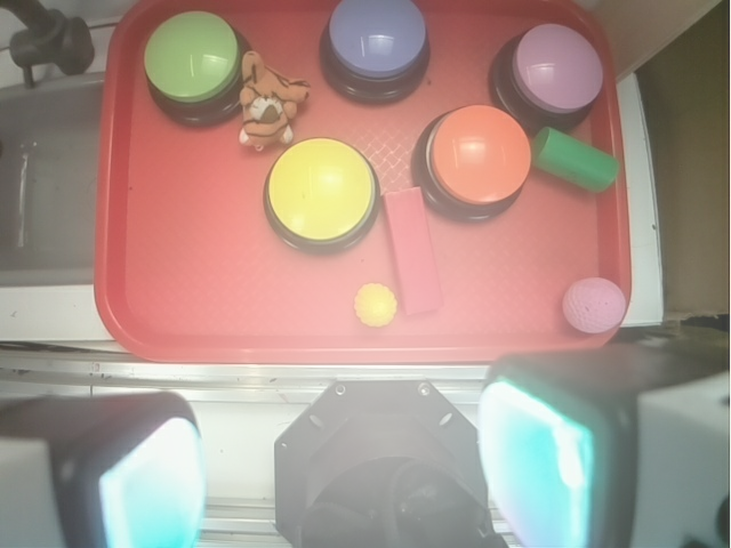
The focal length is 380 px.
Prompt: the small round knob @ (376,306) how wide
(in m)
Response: Roughly 0.03 meters.

